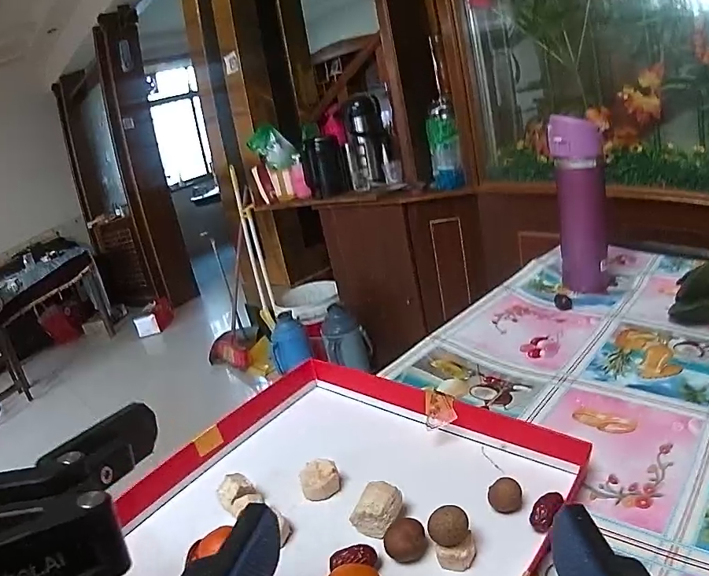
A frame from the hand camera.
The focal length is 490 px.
For this image, determine the depth of the spot at x=630, y=17. Give it in cm.
106
Compute the norm of the vector from the spot at x=386, y=121 to the spot at x=579, y=64. Give it in cm.
84
dist the spot at x=84, y=481 to the spot at x=630, y=17 in cm?
152
Going by depth from the camera, is the spot at x=319, y=293 the nearer one relative to the spot at x=84, y=481?
nope
